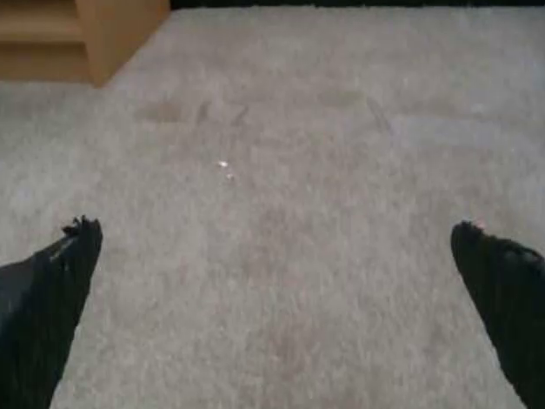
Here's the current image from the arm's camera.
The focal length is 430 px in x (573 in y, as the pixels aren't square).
**How far is point x=210, y=363 to point x=461, y=63?
(1) 22.1 inches
(2) 69.9 inches
(3) 39.3 inches**
1

**Of point x=461, y=246 and point x=519, y=320, which has the smaller depth?
(1) point x=519, y=320
(2) point x=461, y=246**
1

**depth from camera for point x=461, y=63
(1) 27.3 inches
(2) 39.7 inches**
1

